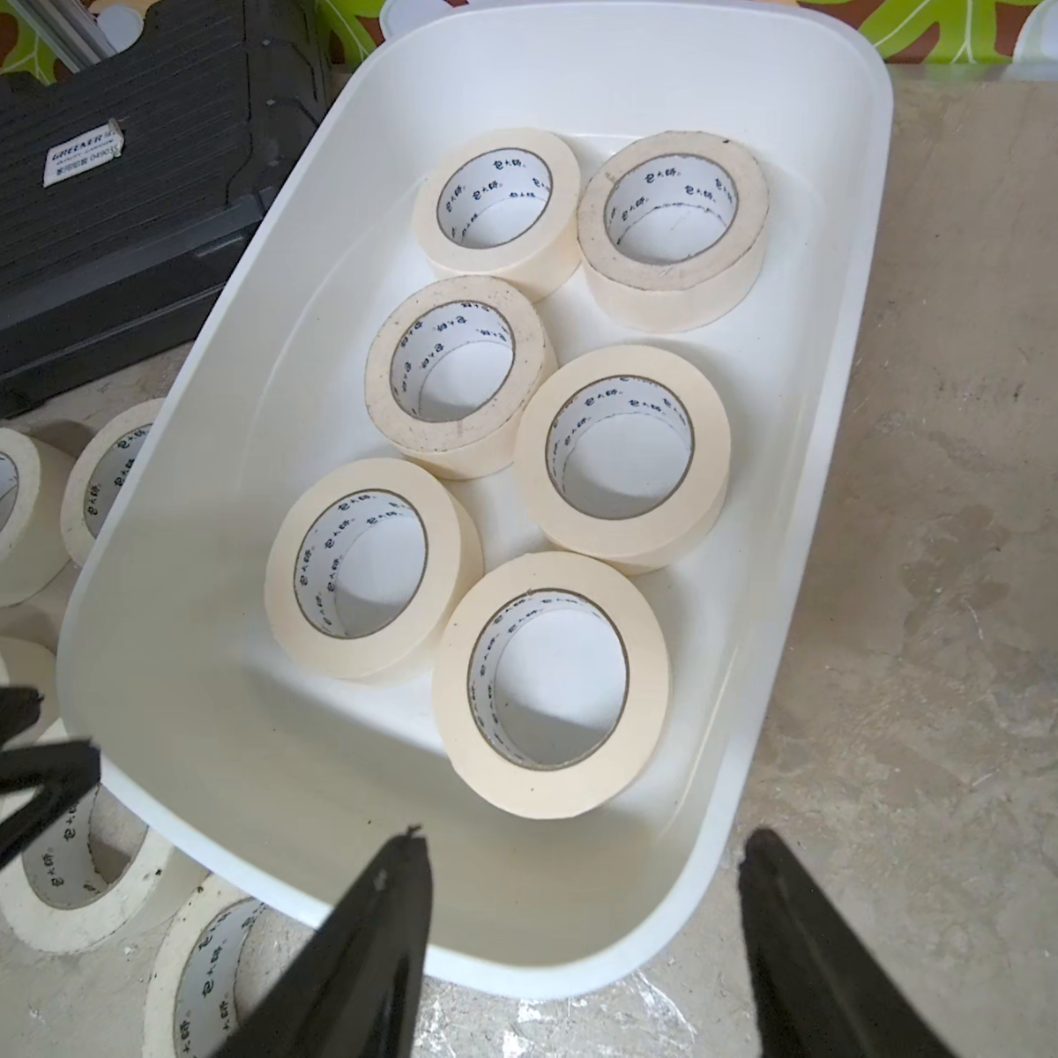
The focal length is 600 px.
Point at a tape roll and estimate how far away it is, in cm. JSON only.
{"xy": [677, 200], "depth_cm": 40.2}
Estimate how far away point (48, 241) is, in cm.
41.4
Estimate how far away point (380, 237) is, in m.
0.417
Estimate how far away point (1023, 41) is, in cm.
40.6
